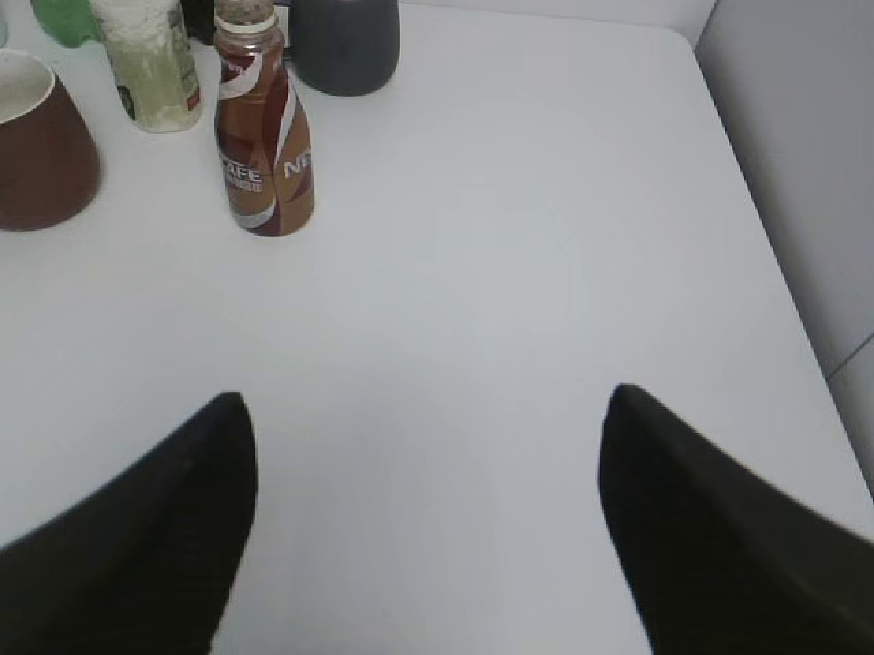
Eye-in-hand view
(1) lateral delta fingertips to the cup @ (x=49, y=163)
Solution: Should be 221 mm to the left.
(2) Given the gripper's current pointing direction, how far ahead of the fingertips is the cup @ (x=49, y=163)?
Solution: About 305 mm.
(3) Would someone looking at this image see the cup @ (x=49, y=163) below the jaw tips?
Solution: No.
